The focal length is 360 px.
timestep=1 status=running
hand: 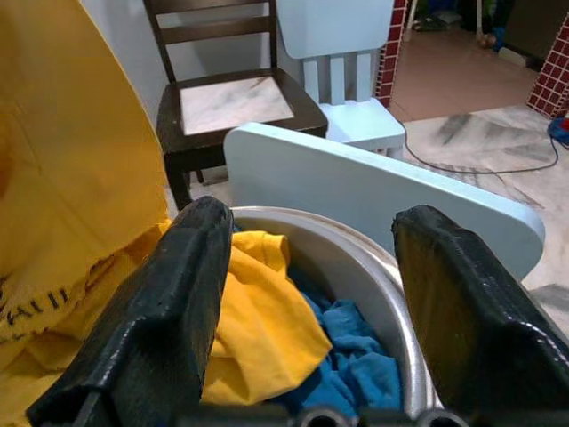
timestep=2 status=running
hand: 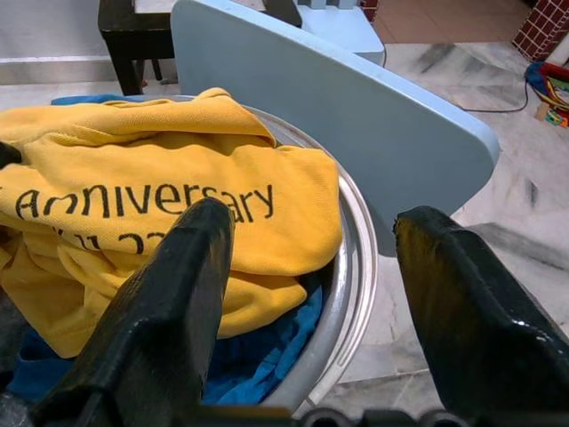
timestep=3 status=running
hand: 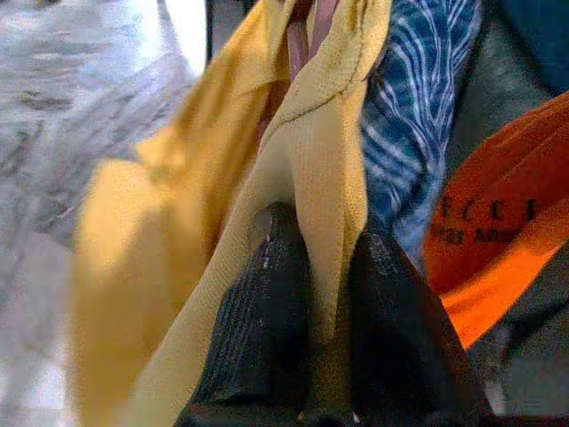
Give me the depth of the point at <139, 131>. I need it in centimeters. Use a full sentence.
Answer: The point at <139, 131> appears at a camera distance of 107 cm.
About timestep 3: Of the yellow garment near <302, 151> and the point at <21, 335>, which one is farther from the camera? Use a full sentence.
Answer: Of the pair the point at <21, 335> and the yellow garment near <302, 151>, the one farther out is the point at <21, 335>.
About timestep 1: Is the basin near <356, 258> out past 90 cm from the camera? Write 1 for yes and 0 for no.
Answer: 0
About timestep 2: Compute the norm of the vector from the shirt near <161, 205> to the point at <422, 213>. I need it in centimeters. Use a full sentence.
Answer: The distance from the shirt near <161, 205> to the point at <422, 213> is 16 cm.
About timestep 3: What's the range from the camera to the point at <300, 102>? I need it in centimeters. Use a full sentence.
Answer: From the look of it, the point at <300, 102> is 9 cm from the camera.
